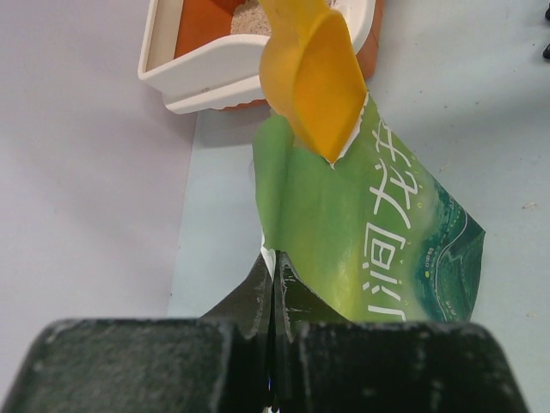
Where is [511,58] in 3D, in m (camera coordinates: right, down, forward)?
(0.241, -0.155, 0.343)

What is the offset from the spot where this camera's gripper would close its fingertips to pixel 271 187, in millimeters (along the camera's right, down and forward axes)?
(-1, -28, 5)

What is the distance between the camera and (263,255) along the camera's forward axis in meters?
0.133

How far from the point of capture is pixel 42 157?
1.609ft

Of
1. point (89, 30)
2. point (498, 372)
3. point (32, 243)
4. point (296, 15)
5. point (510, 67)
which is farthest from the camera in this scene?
point (89, 30)

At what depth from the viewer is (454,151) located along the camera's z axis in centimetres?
36.6

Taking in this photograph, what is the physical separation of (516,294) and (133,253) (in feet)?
1.861

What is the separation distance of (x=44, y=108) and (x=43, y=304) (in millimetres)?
291

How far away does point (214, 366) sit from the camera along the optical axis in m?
0.032

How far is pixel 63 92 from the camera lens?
1.662 ft

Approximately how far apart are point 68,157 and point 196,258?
26.9cm

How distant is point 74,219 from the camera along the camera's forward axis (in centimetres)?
52.7

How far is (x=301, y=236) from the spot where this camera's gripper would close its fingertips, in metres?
0.026

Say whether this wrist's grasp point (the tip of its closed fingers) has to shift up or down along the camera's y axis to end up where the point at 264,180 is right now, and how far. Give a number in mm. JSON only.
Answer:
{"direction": "up", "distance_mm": 31}

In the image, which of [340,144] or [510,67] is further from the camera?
[510,67]

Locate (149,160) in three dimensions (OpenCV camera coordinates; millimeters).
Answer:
(-239, -91, 620)

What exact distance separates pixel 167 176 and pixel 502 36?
55.6cm

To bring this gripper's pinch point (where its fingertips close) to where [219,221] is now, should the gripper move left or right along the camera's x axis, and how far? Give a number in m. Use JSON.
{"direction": "left", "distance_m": 0.103}

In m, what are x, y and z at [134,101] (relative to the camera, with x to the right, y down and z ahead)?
(-0.255, -0.192, 0.593)

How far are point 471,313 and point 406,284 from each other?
138mm

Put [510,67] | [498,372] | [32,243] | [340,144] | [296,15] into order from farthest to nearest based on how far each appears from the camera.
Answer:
[32,243], [510,67], [340,144], [296,15], [498,372]

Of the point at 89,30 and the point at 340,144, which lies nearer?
the point at 340,144

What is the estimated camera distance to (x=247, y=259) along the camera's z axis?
54.6 centimetres

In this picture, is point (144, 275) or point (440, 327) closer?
point (440, 327)

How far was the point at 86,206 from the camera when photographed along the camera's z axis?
54.1 cm

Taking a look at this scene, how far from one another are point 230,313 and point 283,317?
0.013 m

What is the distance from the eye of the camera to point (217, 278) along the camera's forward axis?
23.05 inches
